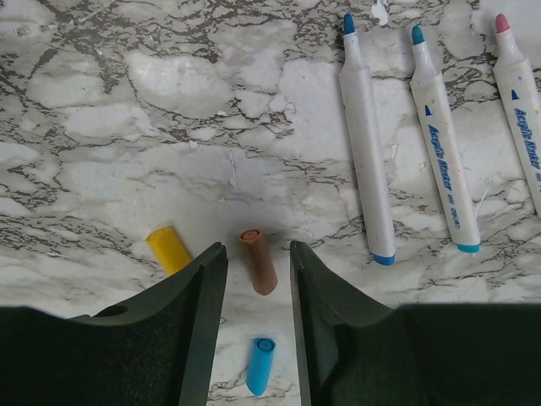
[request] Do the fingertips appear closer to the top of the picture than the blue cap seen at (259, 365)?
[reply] yes
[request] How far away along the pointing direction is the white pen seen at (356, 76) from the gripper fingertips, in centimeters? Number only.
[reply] 4.1
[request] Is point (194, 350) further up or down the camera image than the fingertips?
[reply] down
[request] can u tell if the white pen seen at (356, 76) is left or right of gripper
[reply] right
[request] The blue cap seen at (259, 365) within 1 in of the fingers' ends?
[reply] no
